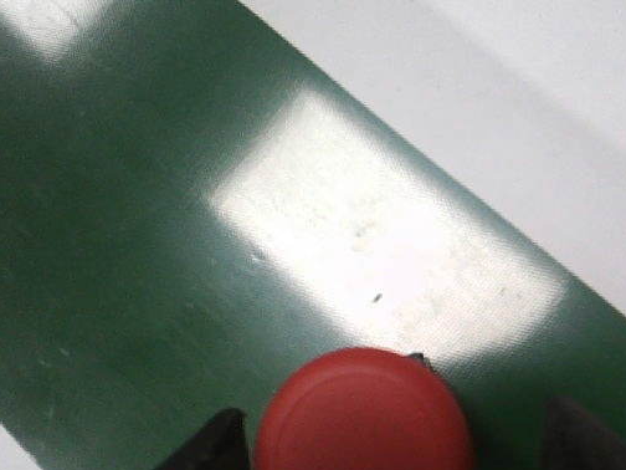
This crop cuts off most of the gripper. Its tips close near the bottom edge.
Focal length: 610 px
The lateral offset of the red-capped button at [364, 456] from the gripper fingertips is 0.7 centimetres to the left.
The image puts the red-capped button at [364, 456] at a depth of 10.6 centimetres.
